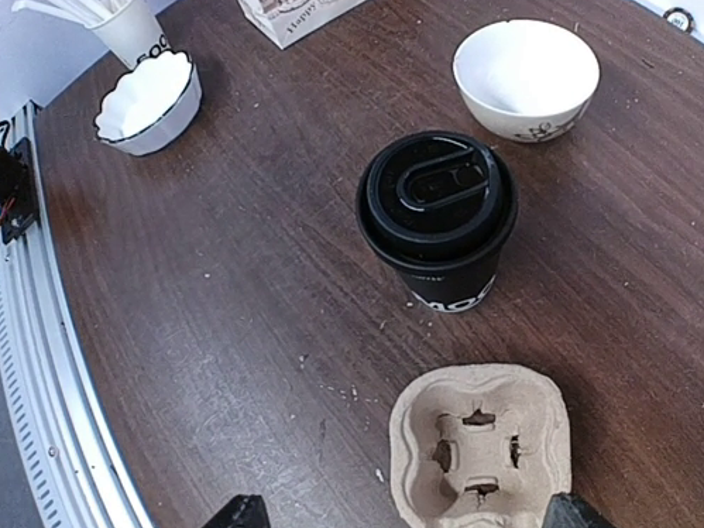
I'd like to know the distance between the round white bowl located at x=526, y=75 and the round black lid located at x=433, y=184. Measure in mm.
214 millimeters
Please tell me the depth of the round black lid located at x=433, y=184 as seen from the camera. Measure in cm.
24.9 centimeters
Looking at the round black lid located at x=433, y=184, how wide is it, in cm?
7.1 centimeters
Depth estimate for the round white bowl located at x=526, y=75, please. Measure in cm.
39.2 centimeters
